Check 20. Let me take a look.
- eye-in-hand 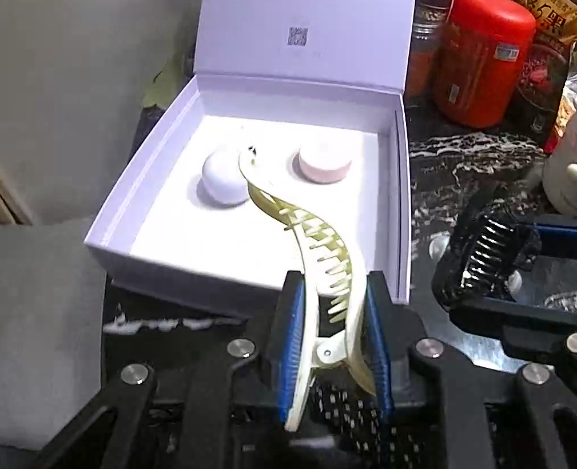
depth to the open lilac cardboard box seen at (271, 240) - 12 inches
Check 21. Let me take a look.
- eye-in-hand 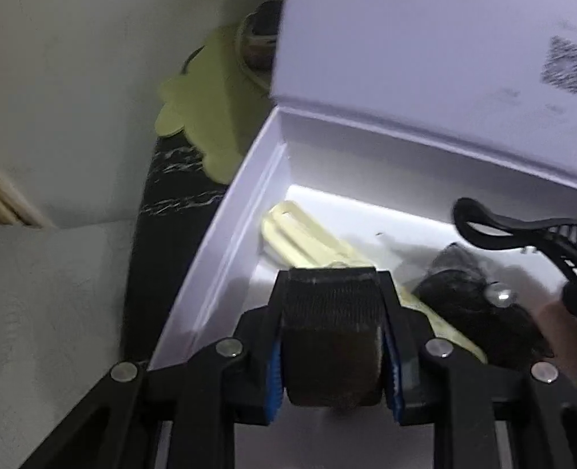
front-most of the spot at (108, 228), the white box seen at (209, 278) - The white box seen at (209, 278)
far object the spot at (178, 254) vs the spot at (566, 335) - The spot at (178, 254)
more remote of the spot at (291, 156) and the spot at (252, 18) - The spot at (252, 18)
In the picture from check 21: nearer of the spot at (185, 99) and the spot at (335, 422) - The spot at (335, 422)
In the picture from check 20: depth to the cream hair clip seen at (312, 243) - 5 inches
